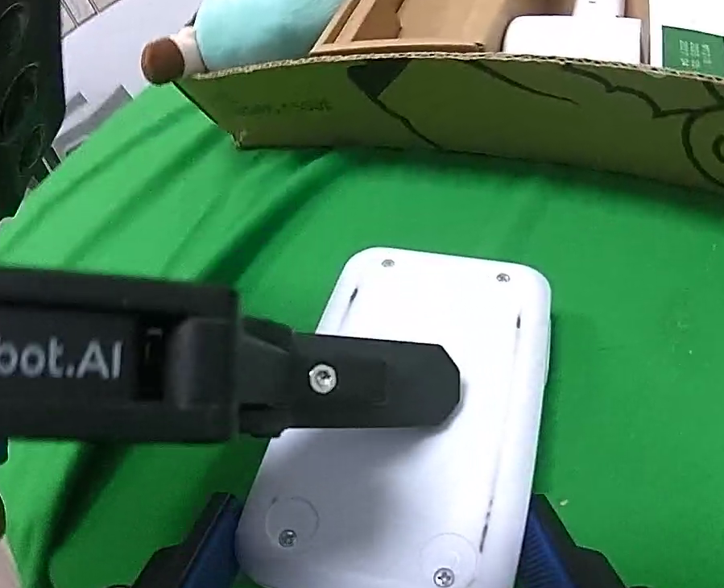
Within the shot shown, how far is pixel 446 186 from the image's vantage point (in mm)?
223

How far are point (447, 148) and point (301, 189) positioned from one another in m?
0.075

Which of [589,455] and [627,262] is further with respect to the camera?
[627,262]

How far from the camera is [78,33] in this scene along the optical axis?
1809 mm

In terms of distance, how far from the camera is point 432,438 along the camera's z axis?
0.389 ft

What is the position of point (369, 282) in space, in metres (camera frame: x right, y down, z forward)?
(0.002, -0.004, 0.155)

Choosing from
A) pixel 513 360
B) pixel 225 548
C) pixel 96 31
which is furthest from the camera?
pixel 96 31

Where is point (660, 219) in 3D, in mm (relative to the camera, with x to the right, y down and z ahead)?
(120, -34, 174)

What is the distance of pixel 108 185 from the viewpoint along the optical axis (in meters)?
0.353

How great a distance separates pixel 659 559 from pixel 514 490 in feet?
0.165

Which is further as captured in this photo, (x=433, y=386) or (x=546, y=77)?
(x=546, y=77)

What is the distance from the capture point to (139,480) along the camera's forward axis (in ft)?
0.559

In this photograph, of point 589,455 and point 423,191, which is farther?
point 423,191

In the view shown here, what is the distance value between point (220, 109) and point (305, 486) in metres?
0.223

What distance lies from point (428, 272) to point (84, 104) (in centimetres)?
269.8

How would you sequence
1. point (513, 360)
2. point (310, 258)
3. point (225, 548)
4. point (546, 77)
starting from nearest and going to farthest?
point (225, 548)
point (513, 360)
point (546, 77)
point (310, 258)

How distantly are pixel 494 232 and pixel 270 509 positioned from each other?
0.137 m

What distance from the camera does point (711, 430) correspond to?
0.120 m

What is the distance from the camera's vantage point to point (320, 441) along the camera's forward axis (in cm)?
12.4

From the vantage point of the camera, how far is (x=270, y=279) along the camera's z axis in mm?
218

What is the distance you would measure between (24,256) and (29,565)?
27.1 centimetres

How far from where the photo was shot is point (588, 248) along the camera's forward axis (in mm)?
177

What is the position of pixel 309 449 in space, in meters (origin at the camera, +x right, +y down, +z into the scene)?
(-0.014, 0.040, 0.123)
